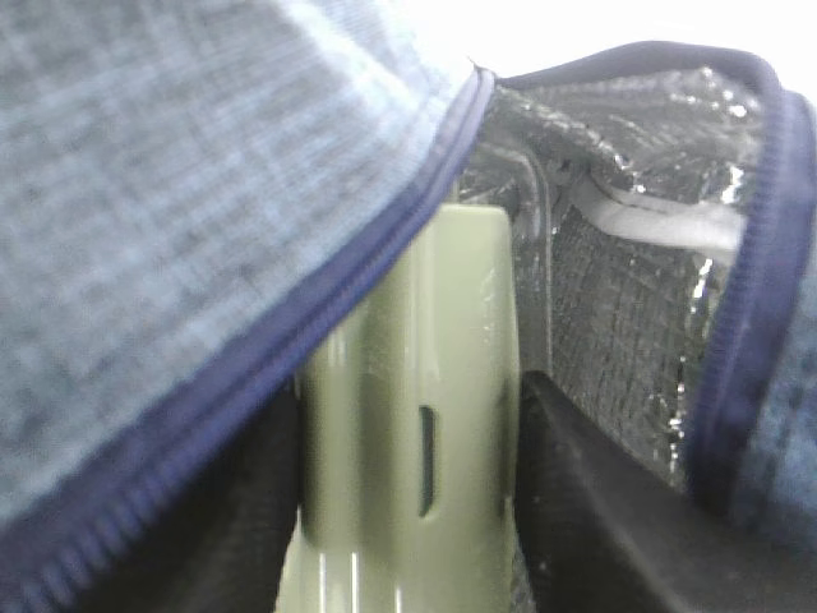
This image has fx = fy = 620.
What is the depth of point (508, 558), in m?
0.104
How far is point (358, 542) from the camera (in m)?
0.101
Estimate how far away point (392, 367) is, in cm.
9.5
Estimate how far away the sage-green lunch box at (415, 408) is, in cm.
10.3
